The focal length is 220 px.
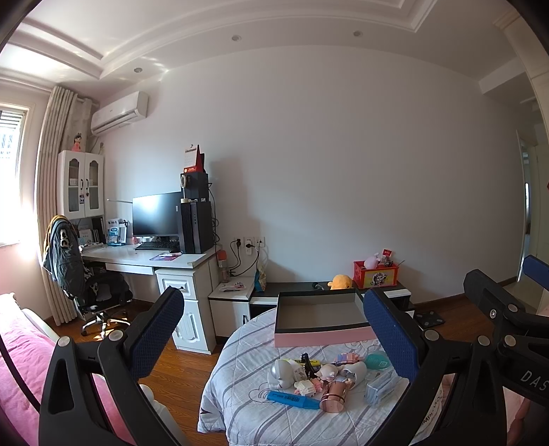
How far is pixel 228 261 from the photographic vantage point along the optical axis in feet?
5.833

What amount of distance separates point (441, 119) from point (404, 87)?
50.0 centimetres

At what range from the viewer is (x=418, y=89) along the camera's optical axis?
1500mm

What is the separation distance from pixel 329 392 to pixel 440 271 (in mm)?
2038

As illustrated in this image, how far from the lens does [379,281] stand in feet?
4.885

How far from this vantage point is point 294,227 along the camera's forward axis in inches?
68.12

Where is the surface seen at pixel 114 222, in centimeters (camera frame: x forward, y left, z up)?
(187.9, 172.5, 1.2)

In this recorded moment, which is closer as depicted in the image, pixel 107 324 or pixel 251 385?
pixel 251 385

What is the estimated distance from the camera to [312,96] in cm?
162.7

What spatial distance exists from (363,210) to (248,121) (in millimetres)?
1208

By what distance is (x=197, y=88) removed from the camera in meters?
1.705

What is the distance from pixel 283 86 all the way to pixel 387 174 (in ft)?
3.854

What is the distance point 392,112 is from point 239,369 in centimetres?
211.5

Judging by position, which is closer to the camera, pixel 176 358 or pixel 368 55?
pixel 176 358

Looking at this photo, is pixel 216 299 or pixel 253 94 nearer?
pixel 216 299

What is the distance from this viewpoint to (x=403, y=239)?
1.652m

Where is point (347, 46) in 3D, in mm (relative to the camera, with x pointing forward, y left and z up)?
(1525, -732, 1747)

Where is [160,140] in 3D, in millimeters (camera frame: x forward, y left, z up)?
(1781, 1096, 798)

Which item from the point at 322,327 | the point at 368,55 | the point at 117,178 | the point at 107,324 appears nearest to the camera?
the point at 322,327

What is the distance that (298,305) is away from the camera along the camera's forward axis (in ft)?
2.393

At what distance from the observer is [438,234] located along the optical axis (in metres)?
1.611

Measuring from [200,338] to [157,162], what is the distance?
1587 mm

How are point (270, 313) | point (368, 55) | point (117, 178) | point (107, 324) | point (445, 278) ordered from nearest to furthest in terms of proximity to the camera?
1. point (270, 313)
2. point (107, 324)
3. point (368, 55)
4. point (445, 278)
5. point (117, 178)
